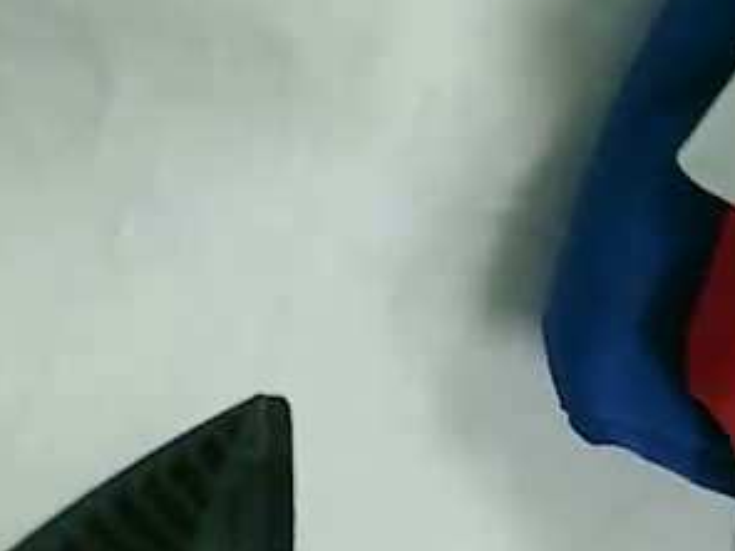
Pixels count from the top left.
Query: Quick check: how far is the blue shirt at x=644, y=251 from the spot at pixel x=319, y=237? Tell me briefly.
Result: About 5.6 centimeters, straight-line.
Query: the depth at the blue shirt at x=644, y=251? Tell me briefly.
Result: 18.1 centimeters, roughly.
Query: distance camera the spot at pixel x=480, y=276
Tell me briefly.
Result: 20.1 centimeters from the camera.
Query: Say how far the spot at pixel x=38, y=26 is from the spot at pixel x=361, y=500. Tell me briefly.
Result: 10.0 centimeters or so.
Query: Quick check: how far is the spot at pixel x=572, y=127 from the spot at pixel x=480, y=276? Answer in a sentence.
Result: I get 3.1 centimeters.
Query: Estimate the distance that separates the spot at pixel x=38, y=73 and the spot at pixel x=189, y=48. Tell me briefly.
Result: Around 2.6 centimeters, point to point.
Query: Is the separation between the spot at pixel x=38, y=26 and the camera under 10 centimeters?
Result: nope
